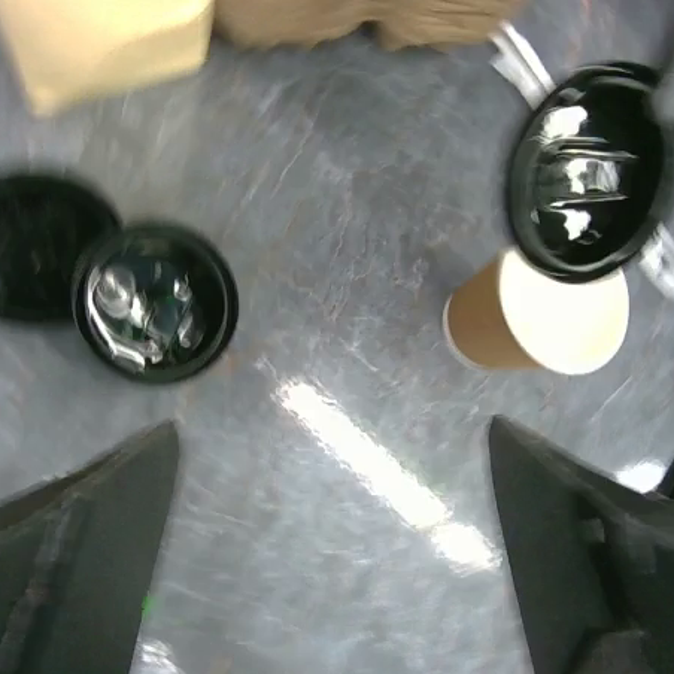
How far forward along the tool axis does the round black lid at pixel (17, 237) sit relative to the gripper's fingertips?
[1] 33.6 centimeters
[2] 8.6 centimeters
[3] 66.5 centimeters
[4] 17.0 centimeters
[4]
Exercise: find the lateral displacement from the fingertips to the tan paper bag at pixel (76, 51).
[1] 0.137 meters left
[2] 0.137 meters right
[1]
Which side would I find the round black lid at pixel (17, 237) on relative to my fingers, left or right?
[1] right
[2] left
[2]
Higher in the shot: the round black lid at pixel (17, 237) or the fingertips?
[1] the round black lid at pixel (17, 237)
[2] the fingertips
[1]
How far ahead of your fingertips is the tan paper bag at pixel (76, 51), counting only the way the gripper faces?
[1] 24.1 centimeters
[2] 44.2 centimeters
[1]
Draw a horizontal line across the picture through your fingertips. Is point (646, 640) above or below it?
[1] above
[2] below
[2]
